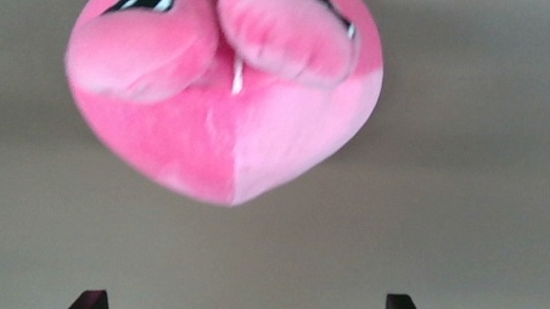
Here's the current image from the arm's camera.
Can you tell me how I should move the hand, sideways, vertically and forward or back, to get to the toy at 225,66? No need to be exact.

left 13 mm; up 84 mm; forward 50 mm

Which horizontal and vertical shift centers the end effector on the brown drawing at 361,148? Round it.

I can't tell, because I don't see any brown drawing.

